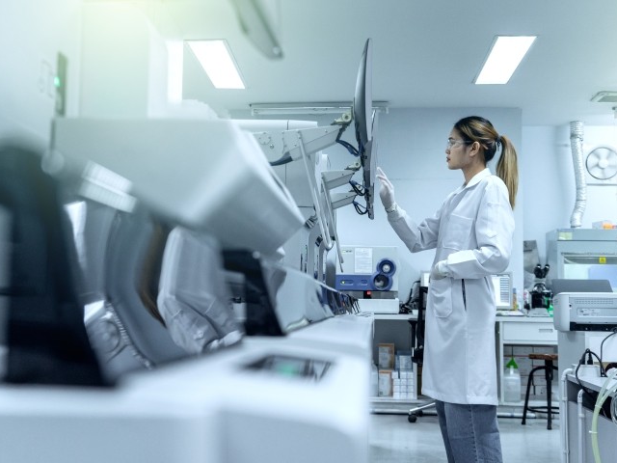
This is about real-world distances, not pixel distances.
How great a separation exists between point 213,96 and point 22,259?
5.14 m

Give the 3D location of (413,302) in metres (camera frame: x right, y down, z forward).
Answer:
(0.84, 0.57, 4.92)

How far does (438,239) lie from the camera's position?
223cm

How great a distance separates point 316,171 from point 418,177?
12.5ft

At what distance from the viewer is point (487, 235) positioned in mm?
1975

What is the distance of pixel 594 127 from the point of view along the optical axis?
592 centimetres

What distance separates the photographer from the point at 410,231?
2.39 metres

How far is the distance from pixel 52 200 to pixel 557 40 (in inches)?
168

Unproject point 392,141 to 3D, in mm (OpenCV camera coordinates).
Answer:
(760, -812, 5518)

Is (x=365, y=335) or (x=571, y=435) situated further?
(x=571, y=435)

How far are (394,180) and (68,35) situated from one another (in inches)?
187

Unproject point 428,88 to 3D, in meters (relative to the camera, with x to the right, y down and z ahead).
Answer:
(0.97, -1.16, 4.97)

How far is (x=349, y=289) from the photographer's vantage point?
9.46ft

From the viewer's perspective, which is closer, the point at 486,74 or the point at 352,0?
the point at 352,0

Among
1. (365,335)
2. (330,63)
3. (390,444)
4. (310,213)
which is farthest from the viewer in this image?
(330,63)

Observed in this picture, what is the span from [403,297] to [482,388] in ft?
11.5

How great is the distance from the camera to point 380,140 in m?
5.53

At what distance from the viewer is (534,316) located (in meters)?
4.50

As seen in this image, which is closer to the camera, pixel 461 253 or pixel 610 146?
pixel 461 253

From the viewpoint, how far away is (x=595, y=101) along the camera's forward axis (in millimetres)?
5172

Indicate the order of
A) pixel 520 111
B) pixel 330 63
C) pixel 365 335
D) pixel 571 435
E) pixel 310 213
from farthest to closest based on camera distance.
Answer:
1. pixel 520 111
2. pixel 330 63
3. pixel 571 435
4. pixel 310 213
5. pixel 365 335

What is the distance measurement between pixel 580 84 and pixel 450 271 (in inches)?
140

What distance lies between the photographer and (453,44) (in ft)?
13.5
